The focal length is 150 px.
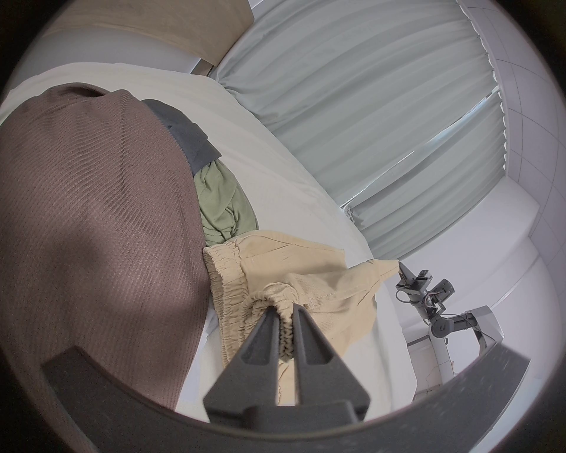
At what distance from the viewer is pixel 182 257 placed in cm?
10.7

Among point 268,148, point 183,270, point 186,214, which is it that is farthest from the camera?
point 268,148

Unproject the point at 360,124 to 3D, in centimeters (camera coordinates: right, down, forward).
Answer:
(54.1, -71.7, 87.0)

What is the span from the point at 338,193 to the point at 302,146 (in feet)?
1.677

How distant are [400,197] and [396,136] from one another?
1.864 feet

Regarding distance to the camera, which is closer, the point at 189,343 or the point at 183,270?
the point at 189,343

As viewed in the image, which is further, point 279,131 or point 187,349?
point 279,131

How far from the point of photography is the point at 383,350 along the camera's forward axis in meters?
0.352

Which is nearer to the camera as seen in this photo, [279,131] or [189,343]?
[189,343]

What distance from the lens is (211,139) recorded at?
10.90 inches

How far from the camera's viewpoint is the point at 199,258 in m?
0.124

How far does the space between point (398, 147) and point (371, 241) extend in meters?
1.048

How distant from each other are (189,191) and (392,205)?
63.99 inches

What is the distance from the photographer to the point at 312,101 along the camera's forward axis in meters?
0.815

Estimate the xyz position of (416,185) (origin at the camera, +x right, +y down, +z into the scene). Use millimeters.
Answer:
(1230, -381, 1095)

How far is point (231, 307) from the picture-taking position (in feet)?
0.369

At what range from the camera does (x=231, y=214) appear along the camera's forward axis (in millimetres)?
175

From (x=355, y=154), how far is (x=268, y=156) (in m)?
0.838

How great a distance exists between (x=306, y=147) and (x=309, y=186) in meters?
0.437

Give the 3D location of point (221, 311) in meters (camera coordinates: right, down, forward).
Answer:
(-0.053, 0.073, 0.117)

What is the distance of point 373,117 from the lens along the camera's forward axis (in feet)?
2.706

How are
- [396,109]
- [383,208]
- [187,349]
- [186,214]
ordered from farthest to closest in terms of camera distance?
[383,208]
[396,109]
[186,214]
[187,349]

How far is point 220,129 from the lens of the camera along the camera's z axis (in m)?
0.344
